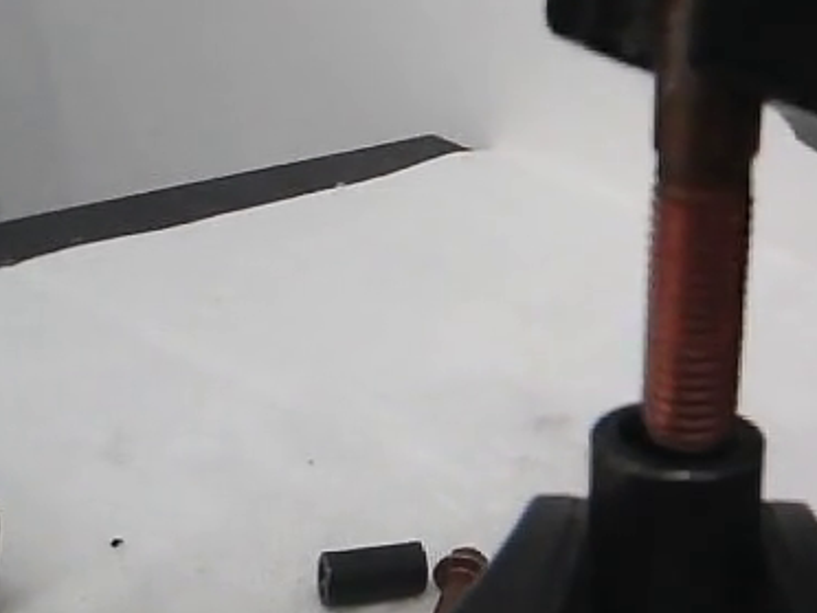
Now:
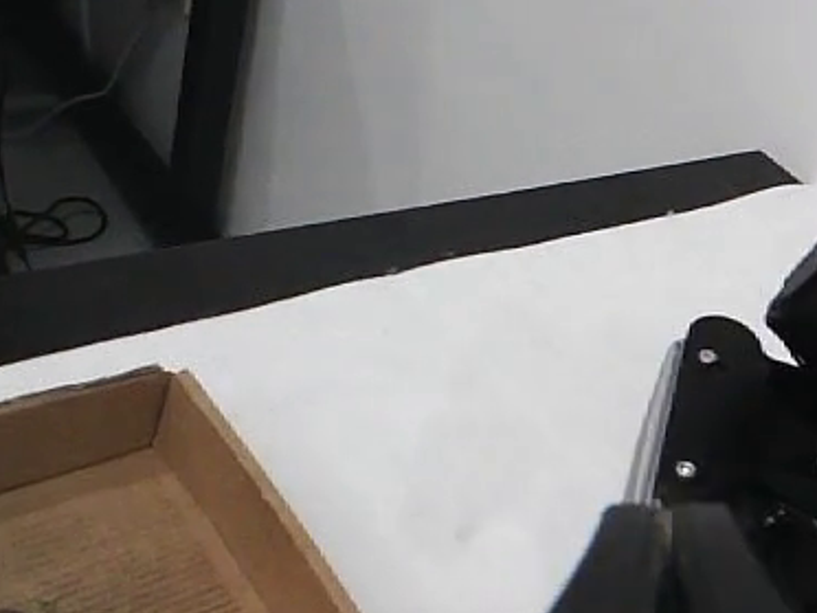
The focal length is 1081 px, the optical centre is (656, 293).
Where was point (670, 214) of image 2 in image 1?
[338, 187]
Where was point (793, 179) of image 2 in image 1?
[466, 147]
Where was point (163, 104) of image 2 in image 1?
out of view
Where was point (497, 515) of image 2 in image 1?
[159, 437]
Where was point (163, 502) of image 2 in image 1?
out of view
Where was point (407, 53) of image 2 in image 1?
[50, 162]
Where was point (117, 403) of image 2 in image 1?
out of view
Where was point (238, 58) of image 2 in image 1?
out of view
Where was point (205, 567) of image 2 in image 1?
out of view
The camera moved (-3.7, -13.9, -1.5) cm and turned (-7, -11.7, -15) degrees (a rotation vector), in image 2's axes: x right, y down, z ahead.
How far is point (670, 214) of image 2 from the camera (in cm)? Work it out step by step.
Match in image 1: (338, 187)
Lens distortion: small
Without the rotation = (338, 187) rotated by (7, 11.7, 15) degrees = (615, 9)
Parallax in y = 9 - 214 = -205 px
Pixels from centre = 9 - 293 = -284 px
Depth = (focal length * move down - pixels from centre * move ahead) / parallax = (1081 * (-13.9) - (-284) * (-1.5)) / (-205) = (-15025.9 - 426) / (-205) = -15451.9 / (-205) = 75.4 cm
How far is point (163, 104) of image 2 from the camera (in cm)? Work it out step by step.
Match in image 1: out of view, so can't triangulate
Depth ~ 168.6 cm
